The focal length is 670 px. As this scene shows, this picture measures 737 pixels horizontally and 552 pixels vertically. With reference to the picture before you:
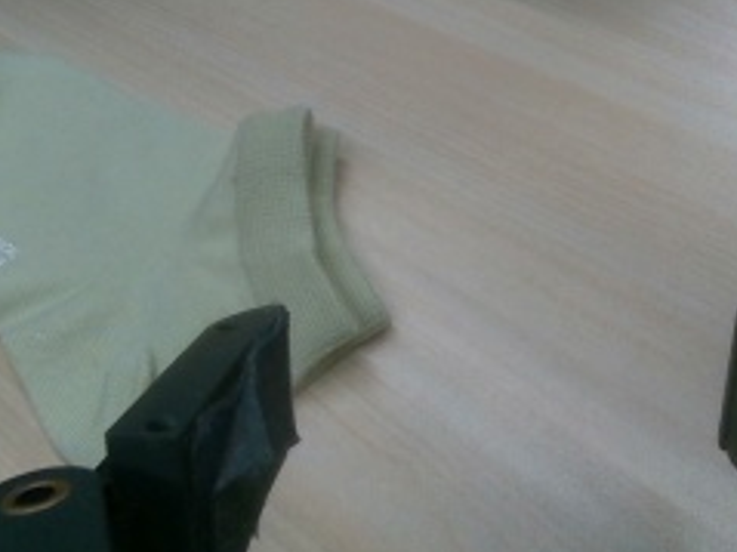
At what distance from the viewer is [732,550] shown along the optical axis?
116 millimetres

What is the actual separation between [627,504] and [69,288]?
0.489ft

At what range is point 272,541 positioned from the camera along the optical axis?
13.6cm

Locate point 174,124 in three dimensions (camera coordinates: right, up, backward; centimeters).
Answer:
(-5.9, 4.7, -21.8)

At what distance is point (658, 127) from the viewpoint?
178 mm

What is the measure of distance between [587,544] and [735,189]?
98 millimetres

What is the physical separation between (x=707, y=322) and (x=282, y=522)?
0.102 meters

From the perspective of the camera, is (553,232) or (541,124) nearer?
(553,232)

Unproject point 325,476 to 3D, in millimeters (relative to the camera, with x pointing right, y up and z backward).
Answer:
(-9, -42, -142)

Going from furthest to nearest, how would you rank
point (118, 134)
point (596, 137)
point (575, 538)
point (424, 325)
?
point (118, 134)
point (596, 137)
point (424, 325)
point (575, 538)

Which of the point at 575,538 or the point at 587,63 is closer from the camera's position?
the point at 575,538

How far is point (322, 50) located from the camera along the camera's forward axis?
226mm

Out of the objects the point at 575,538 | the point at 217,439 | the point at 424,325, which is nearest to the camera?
the point at 217,439

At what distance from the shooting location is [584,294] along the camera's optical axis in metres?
0.154

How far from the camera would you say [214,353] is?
3.29 inches

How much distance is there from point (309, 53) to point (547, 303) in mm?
123

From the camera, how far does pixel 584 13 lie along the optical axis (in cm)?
21.1

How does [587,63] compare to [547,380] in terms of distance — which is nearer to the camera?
[547,380]

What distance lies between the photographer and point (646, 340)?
0.471 ft

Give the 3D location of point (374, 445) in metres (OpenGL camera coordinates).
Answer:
(0.002, -0.036, -0.143)

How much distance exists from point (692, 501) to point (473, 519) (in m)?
0.043

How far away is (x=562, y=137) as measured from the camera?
18.3 cm

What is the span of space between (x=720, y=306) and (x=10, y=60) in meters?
0.249
